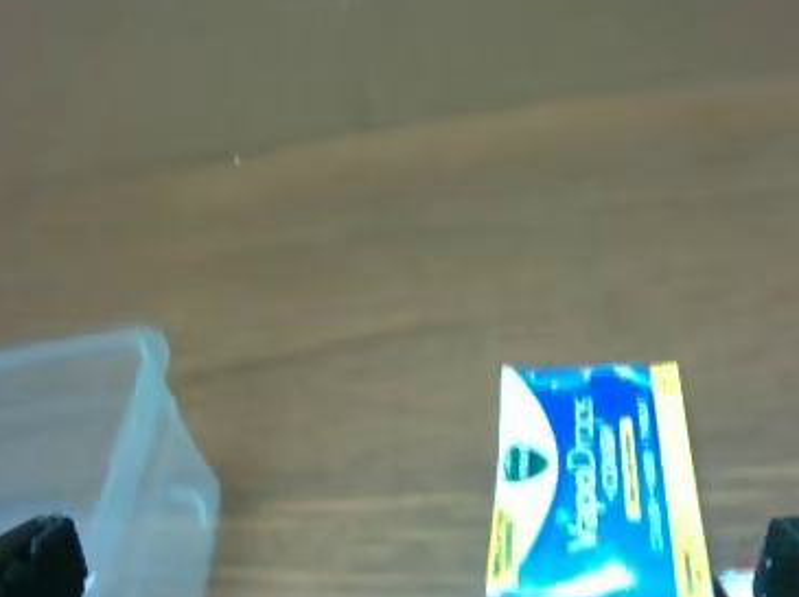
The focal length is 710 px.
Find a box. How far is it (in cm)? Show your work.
Location: (598, 547)
Opposite edges: (495, 499), (697, 499)
Size in the image = 697 − 495 = 202 px
Actual size ≈ 7.8 cm
Depth = focal length × actual size / size in the image = 710 × 7.8 / 202 = 27.4 cm
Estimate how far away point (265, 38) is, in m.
0.575
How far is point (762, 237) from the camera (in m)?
0.415
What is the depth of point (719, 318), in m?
0.376
